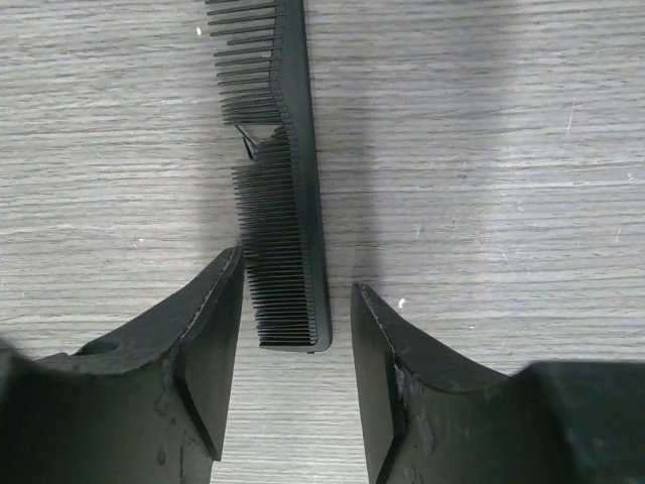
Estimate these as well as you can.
Query: Please tell me the depth of the black comb located at (280,182) as seen from the camera.
Result: about 5.5 inches
Query: checking depth order, the surface at (7,235) or the surface at (308,88) nearer the camera?
Result: the surface at (308,88)
Query: Guess how far the surface at (11,247) is from the lens.
Result: about 6.0 inches
Query: How far off is the surface at (58,165) from whoever took this picture?
Result: about 5.6 inches
Query: Straight-line distance, the black comb located at (280,182) to the surface at (308,88)?
Result: about 1.2 inches
Query: How far back from the lens is the surface at (537,173)?
Result: about 5.3 inches
Query: the depth at the surface at (411,242)?
Result: about 5.7 inches
